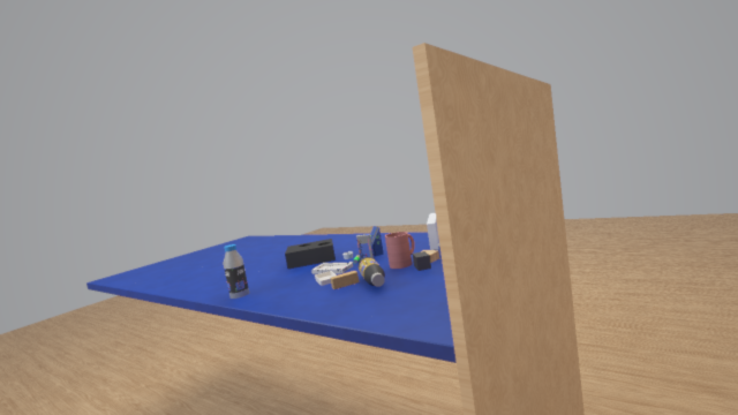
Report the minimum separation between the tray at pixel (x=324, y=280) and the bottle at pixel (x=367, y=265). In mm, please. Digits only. 61
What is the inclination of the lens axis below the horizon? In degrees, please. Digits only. 6
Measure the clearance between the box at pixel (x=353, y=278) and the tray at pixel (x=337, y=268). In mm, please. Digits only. 105
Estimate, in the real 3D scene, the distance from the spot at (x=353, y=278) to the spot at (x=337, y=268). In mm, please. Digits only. 181
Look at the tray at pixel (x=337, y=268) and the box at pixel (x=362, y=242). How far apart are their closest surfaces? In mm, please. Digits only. 52
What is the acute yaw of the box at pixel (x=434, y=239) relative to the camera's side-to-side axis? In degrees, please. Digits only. 78
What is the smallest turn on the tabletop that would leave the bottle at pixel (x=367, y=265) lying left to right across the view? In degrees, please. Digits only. 79
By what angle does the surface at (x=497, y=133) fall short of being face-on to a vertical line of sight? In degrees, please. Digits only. 90
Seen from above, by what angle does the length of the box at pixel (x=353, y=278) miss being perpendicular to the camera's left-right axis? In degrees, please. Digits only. 67
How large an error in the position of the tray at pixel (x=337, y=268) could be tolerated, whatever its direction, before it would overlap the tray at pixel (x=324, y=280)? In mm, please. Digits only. 19
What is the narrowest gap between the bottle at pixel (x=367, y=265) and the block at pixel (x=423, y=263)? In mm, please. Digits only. 99
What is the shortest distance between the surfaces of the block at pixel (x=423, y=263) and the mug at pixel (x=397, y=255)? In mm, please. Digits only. 16
